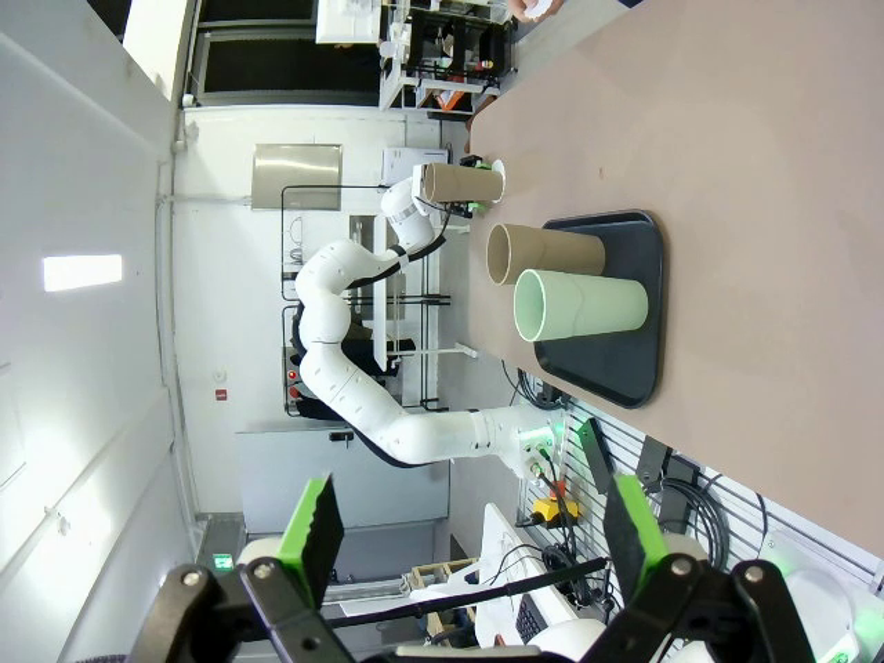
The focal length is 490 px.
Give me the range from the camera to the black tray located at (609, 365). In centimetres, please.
~69.4 centimetres
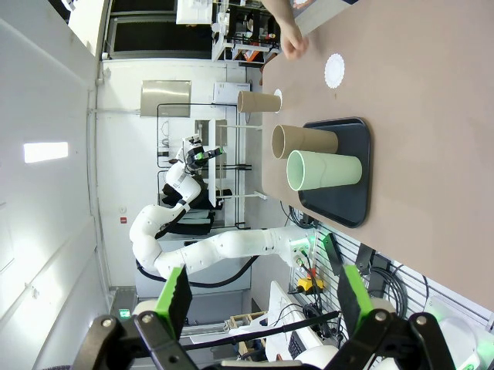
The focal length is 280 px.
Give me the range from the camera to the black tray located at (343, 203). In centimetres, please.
~67.9 centimetres
